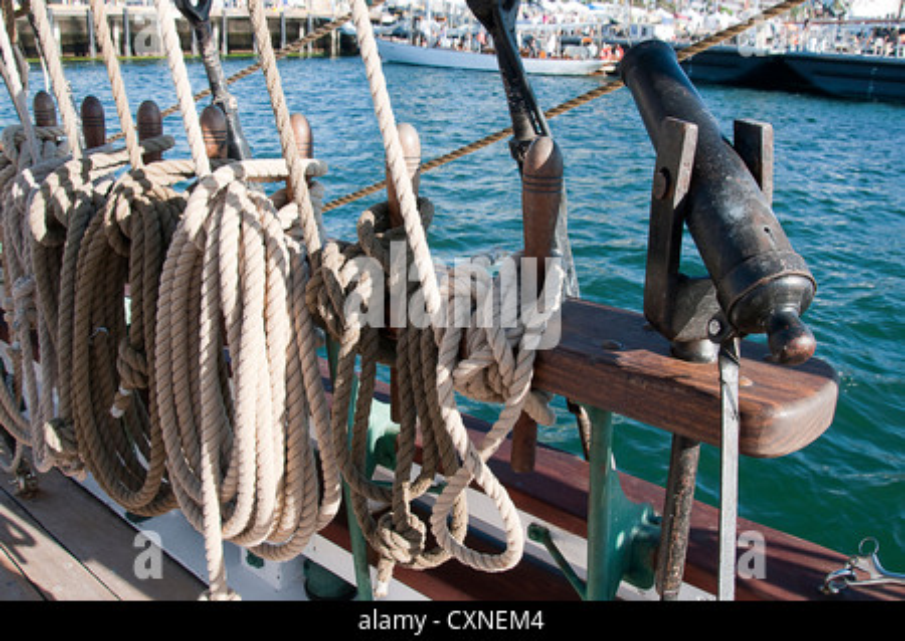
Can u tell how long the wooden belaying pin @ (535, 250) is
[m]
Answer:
0.42
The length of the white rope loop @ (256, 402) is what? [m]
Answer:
0.62
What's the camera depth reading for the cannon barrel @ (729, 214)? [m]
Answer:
1.39
